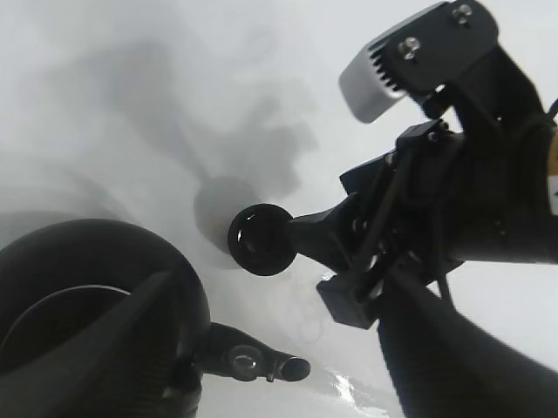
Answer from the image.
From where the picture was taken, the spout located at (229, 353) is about 23.7 centimetres away.
